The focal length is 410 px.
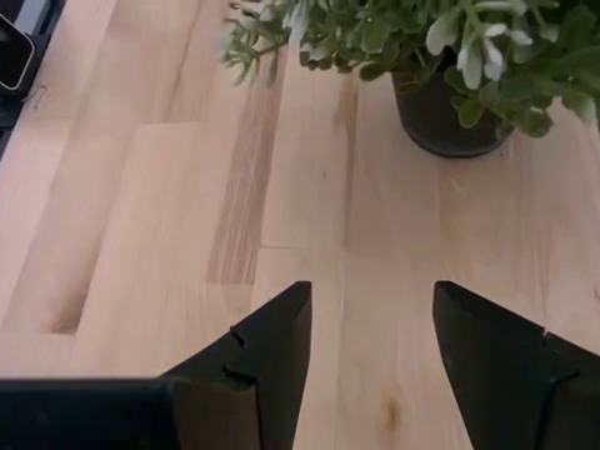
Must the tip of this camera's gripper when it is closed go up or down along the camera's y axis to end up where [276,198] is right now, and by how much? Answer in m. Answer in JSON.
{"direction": "up", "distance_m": 0.034}

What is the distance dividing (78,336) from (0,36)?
0.203 meters

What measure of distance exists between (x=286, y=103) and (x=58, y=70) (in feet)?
0.575

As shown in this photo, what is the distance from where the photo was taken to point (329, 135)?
232 mm

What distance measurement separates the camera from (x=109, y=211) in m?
0.244

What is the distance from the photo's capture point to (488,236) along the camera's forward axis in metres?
0.192

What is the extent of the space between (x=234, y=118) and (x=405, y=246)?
131mm

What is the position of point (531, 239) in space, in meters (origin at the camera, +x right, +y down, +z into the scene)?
(0.112, 0.007, 0.187)

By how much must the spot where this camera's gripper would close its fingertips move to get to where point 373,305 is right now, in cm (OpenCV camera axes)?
(1.6, 2.0, 8.4)

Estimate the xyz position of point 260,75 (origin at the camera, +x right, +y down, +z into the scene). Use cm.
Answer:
(-2.4, -9.5, 25.9)

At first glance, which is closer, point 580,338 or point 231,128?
point 580,338

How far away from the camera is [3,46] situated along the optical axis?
27.7cm

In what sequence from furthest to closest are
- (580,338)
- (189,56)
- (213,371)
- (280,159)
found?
(189,56) → (280,159) → (580,338) → (213,371)

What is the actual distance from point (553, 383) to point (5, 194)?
0.308 meters

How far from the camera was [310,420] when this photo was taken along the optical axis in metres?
0.179

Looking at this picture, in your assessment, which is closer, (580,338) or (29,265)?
(580,338)

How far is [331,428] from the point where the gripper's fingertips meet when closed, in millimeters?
98

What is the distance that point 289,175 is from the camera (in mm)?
228

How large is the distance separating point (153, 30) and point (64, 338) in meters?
0.212

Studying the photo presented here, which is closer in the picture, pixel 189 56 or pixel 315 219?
pixel 315 219

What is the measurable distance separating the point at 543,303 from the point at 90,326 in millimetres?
226

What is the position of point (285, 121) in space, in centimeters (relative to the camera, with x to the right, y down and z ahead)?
(-0.8, -6.1, 24.2)

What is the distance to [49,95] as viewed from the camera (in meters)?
0.292

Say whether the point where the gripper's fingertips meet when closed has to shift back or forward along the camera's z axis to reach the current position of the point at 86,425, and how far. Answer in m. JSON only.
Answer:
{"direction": "back", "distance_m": 0.071}

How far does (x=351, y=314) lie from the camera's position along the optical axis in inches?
7.58

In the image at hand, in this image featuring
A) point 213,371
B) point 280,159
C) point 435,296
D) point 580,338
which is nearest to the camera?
point 213,371

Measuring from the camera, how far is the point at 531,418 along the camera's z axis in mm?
60
